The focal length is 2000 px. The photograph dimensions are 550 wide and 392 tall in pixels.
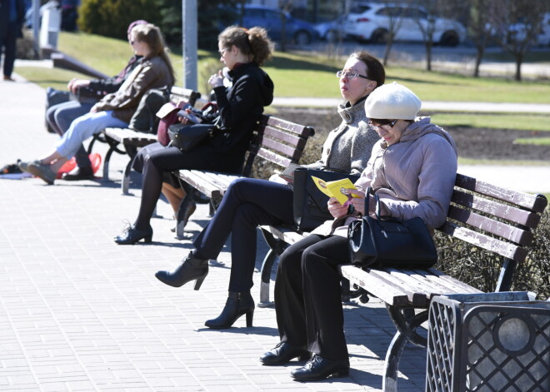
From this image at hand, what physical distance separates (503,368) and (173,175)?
8.20 m

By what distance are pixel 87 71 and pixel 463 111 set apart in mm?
10719

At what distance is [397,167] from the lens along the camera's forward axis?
9539 millimetres

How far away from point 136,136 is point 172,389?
9.05 meters

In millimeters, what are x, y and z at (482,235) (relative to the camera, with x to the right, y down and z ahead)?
(954, 180, 9234)

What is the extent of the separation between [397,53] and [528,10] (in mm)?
9558

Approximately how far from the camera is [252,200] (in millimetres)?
11070

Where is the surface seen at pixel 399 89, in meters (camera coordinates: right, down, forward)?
(0.59, -0.50, 9.45)

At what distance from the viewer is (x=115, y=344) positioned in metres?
10.4

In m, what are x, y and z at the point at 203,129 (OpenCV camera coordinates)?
(-0.50, -0.47, 14.18)

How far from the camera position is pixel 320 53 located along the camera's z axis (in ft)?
228

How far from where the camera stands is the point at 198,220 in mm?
17062

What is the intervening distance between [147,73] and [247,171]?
4.26 meters

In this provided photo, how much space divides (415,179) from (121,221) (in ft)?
24.7

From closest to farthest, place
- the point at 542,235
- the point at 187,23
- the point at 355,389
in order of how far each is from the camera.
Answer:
the point at 355,389
the point at 542,235
the point at 187,23

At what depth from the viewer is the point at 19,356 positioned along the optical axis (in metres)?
9.92

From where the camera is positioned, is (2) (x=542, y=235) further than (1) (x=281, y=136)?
No

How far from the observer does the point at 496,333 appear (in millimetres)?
7152

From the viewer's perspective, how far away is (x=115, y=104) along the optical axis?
766 inches

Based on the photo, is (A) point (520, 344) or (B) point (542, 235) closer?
(A) point (520, 344)

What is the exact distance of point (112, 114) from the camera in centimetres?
1961

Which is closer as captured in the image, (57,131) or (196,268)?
(196,268)

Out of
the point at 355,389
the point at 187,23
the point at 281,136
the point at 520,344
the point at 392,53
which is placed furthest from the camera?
the point at 392,53
